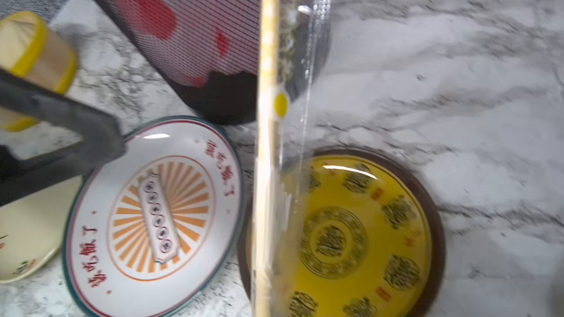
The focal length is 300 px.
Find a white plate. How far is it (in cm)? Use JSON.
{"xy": [138, 263], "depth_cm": 28.9}
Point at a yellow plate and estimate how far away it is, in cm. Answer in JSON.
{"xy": [373, 252], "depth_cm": 22.9}
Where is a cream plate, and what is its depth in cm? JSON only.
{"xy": [19, 239], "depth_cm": 36.2}
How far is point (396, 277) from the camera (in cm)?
21.6
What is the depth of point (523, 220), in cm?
20.9
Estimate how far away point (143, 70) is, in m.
0.42
